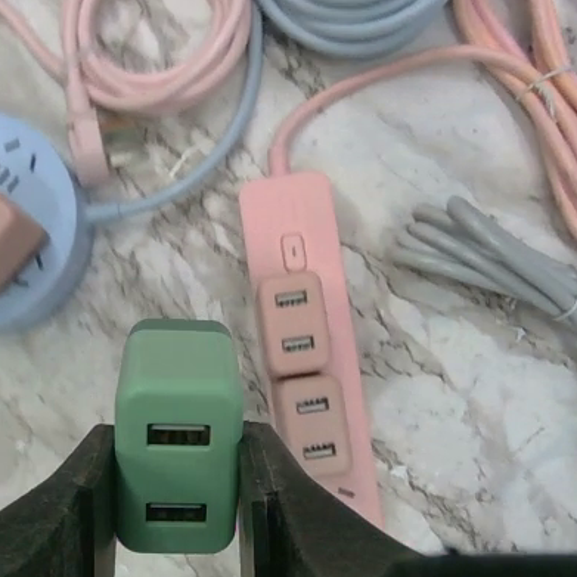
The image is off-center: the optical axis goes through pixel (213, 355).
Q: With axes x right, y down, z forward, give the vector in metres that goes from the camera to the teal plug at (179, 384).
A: (-0.007, 0.006, 0.127)
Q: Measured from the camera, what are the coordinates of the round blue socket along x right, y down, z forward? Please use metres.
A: (-0.100, -0.099, 0.309)
